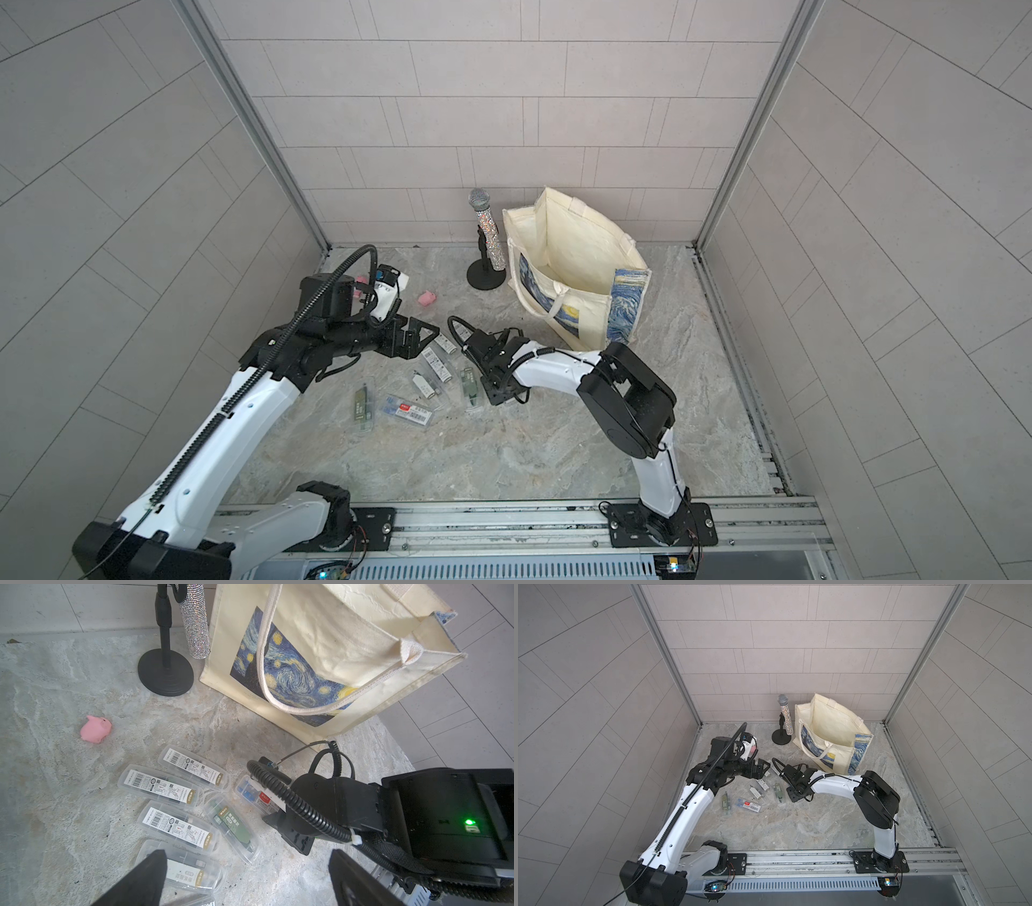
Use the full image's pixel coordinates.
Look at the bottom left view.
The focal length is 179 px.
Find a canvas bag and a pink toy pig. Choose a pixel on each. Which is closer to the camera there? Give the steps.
Canvas bag: at (334, 639), depth ~ 22.3 cm
Pink toy pig: at (95, 728), depth ~ 29.4 cm
Depths: 22.3 < 29.4
Closer to the camera: canvas bag
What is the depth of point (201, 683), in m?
0.420
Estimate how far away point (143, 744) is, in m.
0.332
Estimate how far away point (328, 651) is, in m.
0.238
